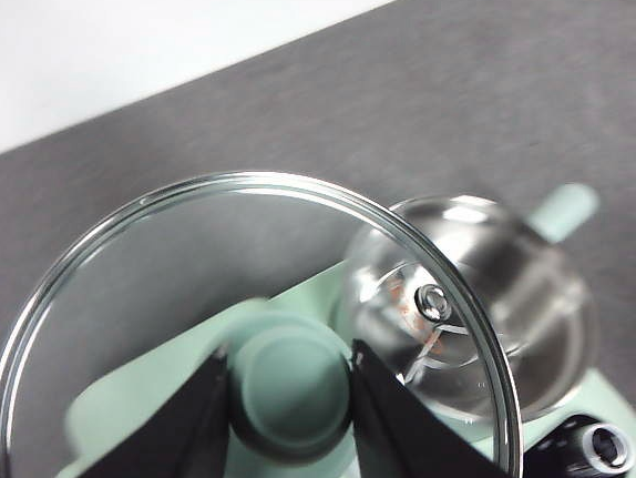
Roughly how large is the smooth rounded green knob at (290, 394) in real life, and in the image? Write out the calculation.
Real span: about 2.7 cm
Edges: (288, 327), (292, 461)
Span in pixels = sqrt((292 - 288)^2 + (461 - 327)^2) = 134 px
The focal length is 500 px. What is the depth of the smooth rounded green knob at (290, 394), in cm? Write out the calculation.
Depth = focal length * real span / span in pixels = 500 * 2.7 / 134 = 10.1 cm
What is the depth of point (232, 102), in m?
0.58
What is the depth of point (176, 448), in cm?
8.0
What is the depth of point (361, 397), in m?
0.10
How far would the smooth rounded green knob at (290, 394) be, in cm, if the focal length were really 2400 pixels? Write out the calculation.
Depth = focal length * real span / span in pixels = 2400 * 2.7 / 134 = 48.4 cm
